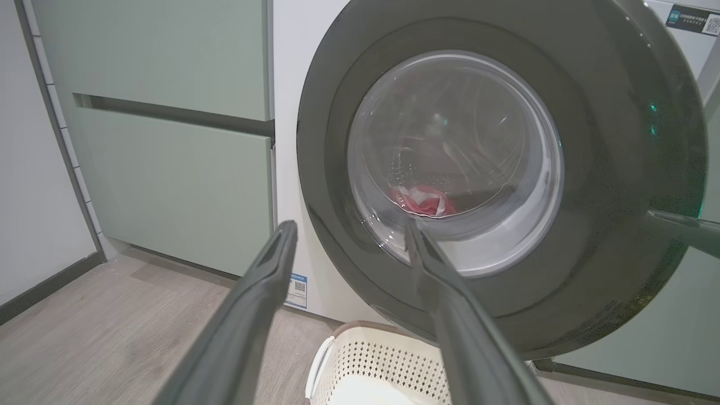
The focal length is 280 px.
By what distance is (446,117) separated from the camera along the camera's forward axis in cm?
44.5

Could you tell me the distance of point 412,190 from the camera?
1.719 feet

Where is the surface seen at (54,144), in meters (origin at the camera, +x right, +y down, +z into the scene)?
(-0.796, -0.130, 0.686)

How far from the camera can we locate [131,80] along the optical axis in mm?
555

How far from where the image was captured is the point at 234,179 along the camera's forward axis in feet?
1.946

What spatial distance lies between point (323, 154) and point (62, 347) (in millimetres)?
796

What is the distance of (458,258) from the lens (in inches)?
19.61

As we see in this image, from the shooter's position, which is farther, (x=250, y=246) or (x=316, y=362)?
(x=250, y=246)

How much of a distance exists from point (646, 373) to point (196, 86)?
3.540 feet

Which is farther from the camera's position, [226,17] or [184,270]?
[184,270]

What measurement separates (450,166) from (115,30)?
0.688 metres

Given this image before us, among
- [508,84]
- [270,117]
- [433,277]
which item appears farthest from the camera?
[270,117]

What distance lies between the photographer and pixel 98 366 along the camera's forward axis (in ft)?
1.925

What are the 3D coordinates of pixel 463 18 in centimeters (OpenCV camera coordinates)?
(13.5, -22.6, 35.1)

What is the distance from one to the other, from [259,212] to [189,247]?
0.953 feet

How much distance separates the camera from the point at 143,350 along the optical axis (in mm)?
633

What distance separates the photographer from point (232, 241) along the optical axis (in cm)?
68.1
